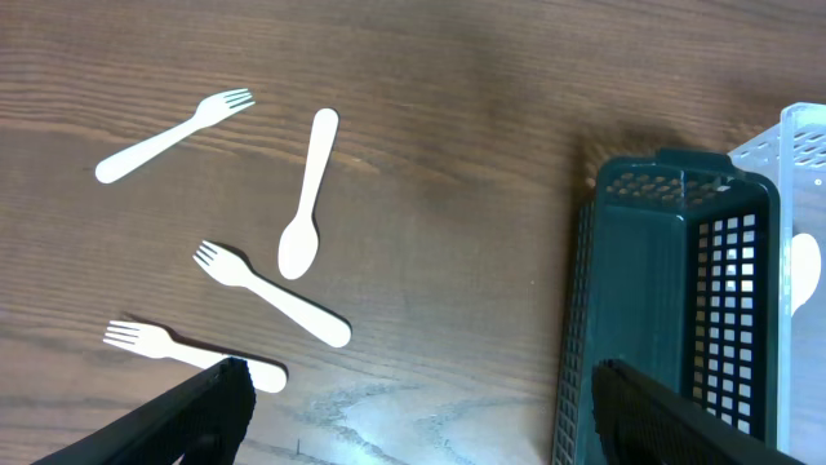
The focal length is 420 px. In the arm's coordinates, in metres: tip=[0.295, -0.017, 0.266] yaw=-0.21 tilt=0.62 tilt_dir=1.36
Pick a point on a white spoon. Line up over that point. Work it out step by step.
White spoon: at (300, 238)
Spot straight below the gripper: (412, 323)
Gap right in the picture ~ -0.103 m
Gap up in the picture ~ 0.073 m
Picture right, in the arm's axes = (cos(yaw), sin(yaw)) = (cos(-0.21), sin(-0.21)) = (0.978, -0.208)
Picture up, in the arm's axes = (-sin(yaw), cos(yaw)) = (0.208, 0.978)
Move = gap right * picture right + gap up * picture up = -0.103 * (0.978, -0.208) + 0.073 * (0.208, 0.978) = (-0.086, 0.093) m
New position = tip + move = (0.295, -0.017) + (-0.086, 0.093) = (0.209, 0.076) m
Distance to move = sqrt((-0.086)**2 + 0.093**2) = 0.127 m
Already lined up (within 0.02 m)? 0.127 >= 0.02, so no
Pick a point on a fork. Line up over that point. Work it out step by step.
Fork: at (227, 102)
Spot straight below the gripper: (412, 323)
Gap right in the picture ~ -0.179 m
Gap up in the picture ~ 0.203 m
Picture right, in the arm's axes = (cos(yaw), sin(yaw)) = (cos(-0.21), sin(-0.21)) = (0.978, -0.208)
Picture up, in the arm's axes = (-sin(yaw), cos(yaw)) = (0.208, 0.978)
Move = gap right * picture right + gap up * picture up = -0.179 * (0.978, -0.208) + 0.203 * (0.208, 0.978) = (-0.133, 0.236) m
New position = tip + move = (0.295, -0.017) + (-0.133, 0.236) = (0.162, 0.219) m
Distance to move = sqrt((-0.133)**2 + 0.236**2) = 0.271 m
Already lined up (within 0.02 m)? 0.271 >= 0.02, so no
